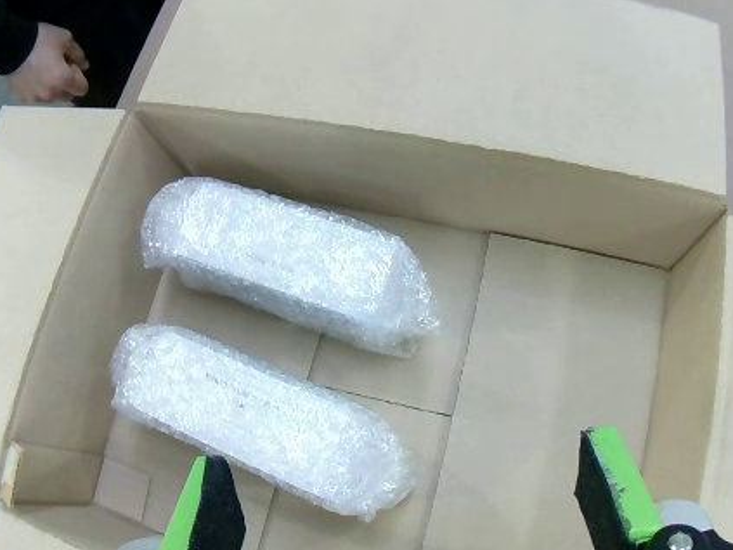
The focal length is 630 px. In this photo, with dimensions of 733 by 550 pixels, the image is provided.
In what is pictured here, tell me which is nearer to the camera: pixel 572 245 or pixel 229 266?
pixel 229 266

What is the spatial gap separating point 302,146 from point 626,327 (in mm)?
232

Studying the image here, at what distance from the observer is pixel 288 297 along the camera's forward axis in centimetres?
34.0

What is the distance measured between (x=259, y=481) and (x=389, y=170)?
206 millimetres

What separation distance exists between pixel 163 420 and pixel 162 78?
0.658ft

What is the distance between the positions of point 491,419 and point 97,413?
25.2 centimetres

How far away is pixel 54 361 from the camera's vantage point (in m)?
0.33

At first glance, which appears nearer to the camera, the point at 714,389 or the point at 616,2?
the point at 714,389

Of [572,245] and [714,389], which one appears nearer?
[714,389]

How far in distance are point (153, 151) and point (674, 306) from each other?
34.9 cm

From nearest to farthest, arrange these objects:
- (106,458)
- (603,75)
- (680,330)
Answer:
(603,75) → (680,330) → (106,458)

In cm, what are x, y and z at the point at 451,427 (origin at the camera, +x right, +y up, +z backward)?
(5.1, -9.2, -37.1)

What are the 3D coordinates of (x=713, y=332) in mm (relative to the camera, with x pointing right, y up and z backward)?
(179, -29, -291)

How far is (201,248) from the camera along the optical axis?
0.34 m

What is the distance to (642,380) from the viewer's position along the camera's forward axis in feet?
1.20

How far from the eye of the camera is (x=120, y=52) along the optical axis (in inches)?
28.39

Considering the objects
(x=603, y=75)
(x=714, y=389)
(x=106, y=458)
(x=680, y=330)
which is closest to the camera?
(x=714, y=389)

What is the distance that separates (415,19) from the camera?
34.5 centimetres

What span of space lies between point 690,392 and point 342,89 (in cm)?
25.3

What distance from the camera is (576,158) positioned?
0.31 m

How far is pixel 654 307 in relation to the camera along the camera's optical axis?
38.1 cm

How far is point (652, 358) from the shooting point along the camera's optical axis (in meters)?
0.37

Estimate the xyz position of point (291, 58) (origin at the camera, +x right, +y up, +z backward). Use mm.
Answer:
(-43, 125, -347)
